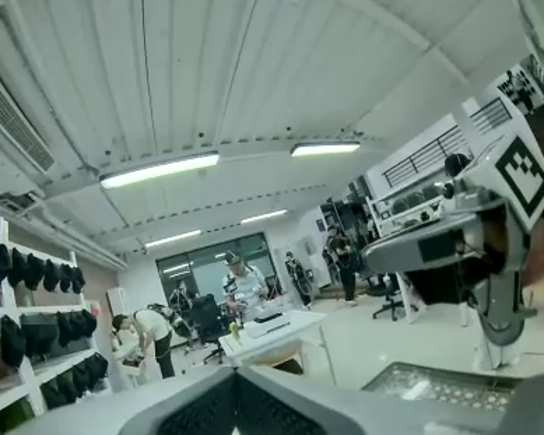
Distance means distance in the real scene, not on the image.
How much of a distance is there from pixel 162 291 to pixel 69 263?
2978 mm

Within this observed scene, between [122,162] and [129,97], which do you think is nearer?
[129,97]

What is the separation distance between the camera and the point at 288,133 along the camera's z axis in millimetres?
2848

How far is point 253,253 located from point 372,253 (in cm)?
471.7

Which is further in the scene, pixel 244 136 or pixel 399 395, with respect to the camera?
pixel 244 136

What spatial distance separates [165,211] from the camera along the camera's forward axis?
11.520 feet

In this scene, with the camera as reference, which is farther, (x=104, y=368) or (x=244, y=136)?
(x=244, y=136)

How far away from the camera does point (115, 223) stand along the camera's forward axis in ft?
9.932

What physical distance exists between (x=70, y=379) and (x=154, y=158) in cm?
224.4

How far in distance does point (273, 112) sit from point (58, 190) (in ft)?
8.216

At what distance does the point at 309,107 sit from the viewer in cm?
247.9

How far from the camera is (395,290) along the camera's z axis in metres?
2.721

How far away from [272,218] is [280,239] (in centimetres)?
55.3

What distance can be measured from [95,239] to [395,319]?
5082 millimetres

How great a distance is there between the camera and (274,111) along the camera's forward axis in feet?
7.705

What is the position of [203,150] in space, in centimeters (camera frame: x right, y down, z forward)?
(-77.5, -81.4, 239.7)

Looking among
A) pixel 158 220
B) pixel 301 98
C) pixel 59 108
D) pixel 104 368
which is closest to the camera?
pixel 59 108

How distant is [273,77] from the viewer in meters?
1.899

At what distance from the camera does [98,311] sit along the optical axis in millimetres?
1622

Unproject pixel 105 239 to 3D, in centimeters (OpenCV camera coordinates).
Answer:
(-303.0, 29.8, 311.2)

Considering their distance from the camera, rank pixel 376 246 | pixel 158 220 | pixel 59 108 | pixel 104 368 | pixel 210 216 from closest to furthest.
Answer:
pixel 376 246
pixel 59 108
pixel 104 368
pixel 158 220
pixel 210 216

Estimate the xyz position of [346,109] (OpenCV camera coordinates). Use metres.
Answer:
(0.990, -1.419, 2.729)

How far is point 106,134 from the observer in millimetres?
1572
